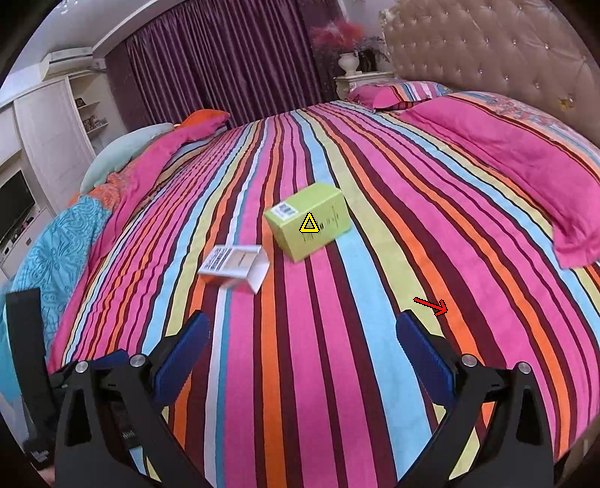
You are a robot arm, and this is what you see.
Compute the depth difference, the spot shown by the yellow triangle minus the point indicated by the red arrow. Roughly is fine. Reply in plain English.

Relative to the camera, the spot shown by the yellow triangle is deeper than the point indicated by the red arrow by 3 in.

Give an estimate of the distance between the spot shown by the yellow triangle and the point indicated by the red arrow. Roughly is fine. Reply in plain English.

The segment joining the spot shown by the yellow triangle and the point indicated by the red arrow has a length of 7 in.

